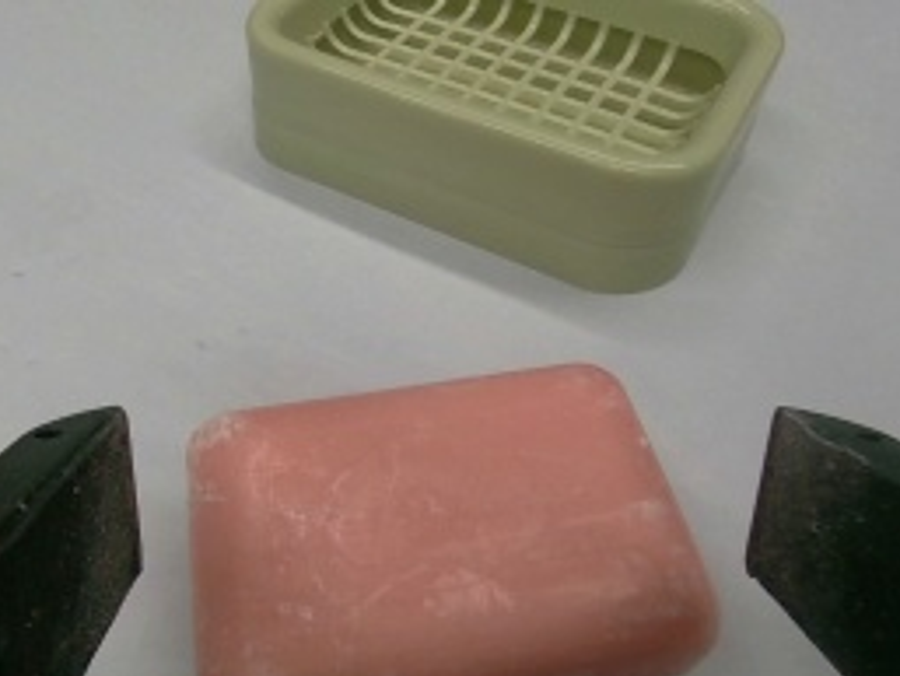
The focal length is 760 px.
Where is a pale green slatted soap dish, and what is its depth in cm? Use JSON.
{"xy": [579, 148], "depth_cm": 15.9}
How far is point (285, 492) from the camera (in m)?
0.118
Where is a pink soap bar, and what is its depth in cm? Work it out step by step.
Location: (446, 562)
Opposite edges: (193, 589), (682, 521)
Size in pixels = √((682 - 193)² + (589 - 521)²) = 494 px
Actual size ≈ 7.4 cm
Distance from the camera = focal length × actual size / size in pixels = 760 × 7.4 / 494 = 11.4 cm
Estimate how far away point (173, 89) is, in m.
0.228
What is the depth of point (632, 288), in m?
0.178
